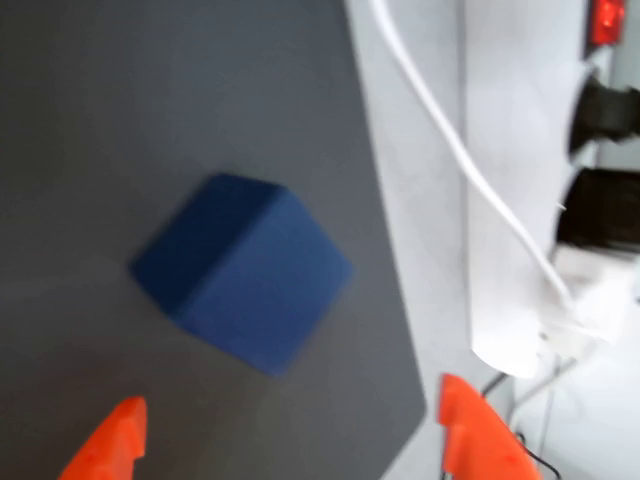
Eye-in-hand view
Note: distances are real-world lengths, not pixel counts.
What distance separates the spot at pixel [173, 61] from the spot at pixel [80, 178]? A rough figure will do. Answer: My estimate is 56 millimeters.
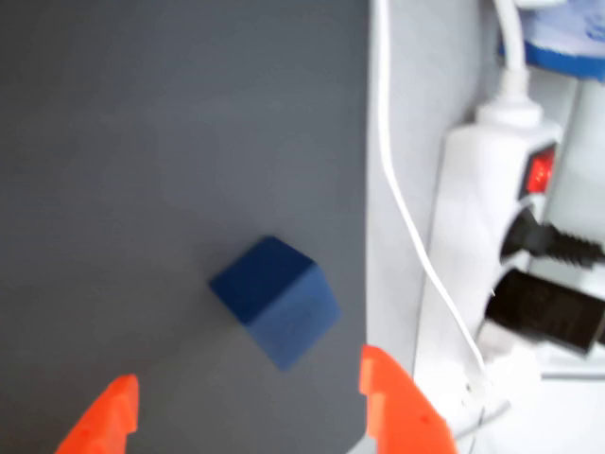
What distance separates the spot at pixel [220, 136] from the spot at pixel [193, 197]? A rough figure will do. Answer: My estimate is 32 millimeters.
